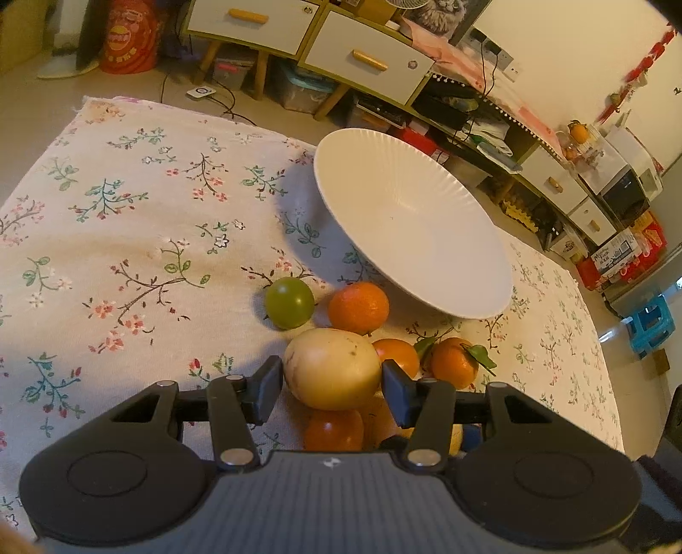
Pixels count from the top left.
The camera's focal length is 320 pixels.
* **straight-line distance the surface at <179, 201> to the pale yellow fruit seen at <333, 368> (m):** 0.151
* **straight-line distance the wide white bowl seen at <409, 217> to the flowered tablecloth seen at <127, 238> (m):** 0.245
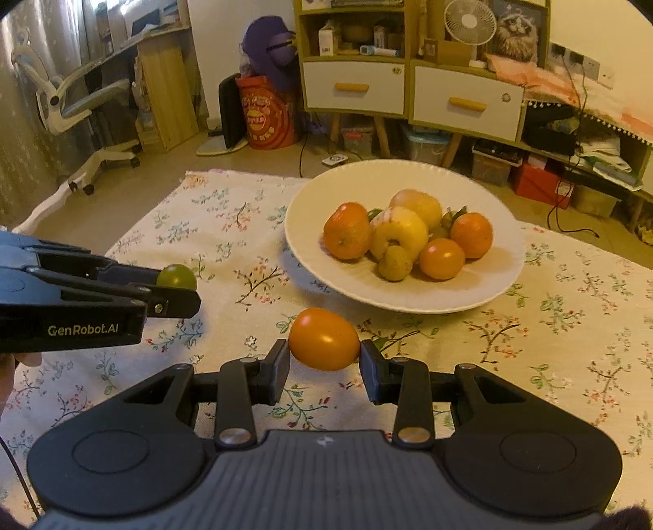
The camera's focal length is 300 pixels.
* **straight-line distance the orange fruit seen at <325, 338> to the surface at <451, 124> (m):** 0.998
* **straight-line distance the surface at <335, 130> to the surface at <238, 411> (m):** 1.184
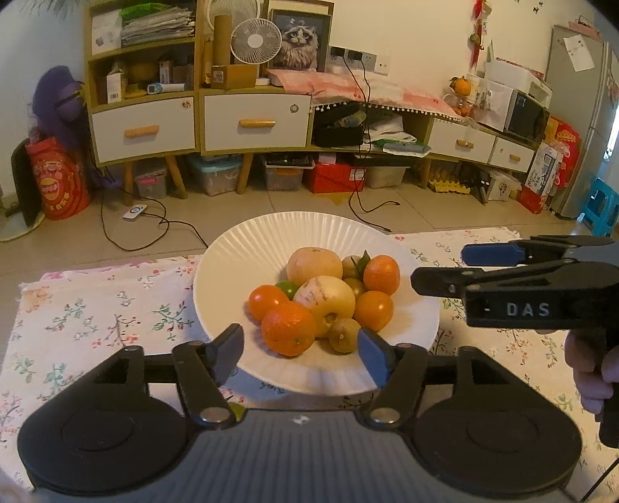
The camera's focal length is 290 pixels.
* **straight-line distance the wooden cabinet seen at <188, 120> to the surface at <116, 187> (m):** 0.389
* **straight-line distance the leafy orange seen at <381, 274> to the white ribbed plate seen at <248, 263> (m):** 0.123
